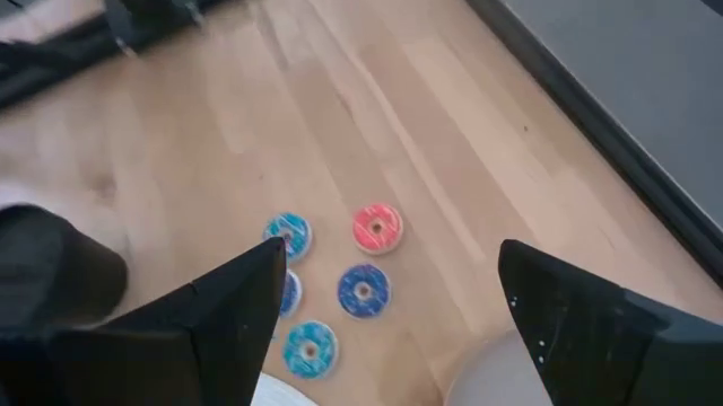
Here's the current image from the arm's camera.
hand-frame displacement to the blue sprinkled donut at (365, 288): 0.6 cm left; 13.3 cm down; 18.7 cm forward
